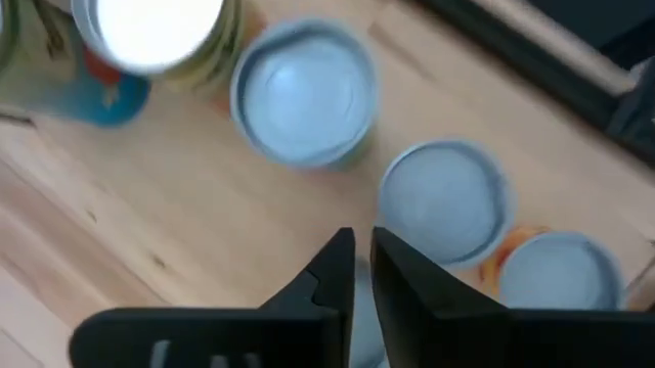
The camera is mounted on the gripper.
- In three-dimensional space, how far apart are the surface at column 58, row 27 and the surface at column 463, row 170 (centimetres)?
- 22.7 cm
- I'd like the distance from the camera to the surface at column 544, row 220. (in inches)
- 10.0 in
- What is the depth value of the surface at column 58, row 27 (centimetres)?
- 17.7 cm
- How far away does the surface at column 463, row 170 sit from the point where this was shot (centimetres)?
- 16.8 cm
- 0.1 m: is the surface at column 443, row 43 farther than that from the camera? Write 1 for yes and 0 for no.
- 1
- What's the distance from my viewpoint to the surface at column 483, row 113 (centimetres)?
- 26.1 cm
